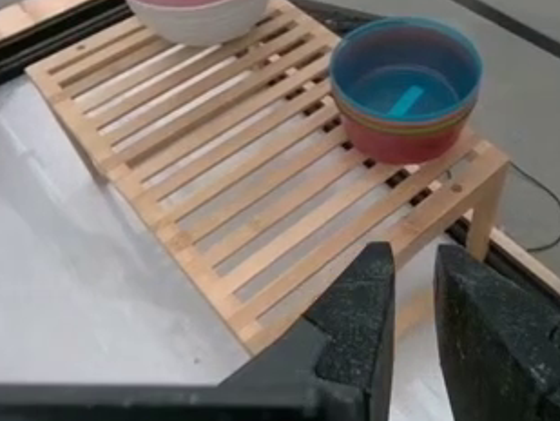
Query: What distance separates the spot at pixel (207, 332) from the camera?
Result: 24.3 inches
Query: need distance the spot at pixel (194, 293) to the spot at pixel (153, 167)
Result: 7.1 inches
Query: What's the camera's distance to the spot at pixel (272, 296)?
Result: 16.6 inches
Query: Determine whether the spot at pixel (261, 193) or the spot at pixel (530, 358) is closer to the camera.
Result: the spot at pixel (530, 358)
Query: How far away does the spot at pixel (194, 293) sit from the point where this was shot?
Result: 25.5 inches
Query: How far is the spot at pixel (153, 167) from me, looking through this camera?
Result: 20.4 inches
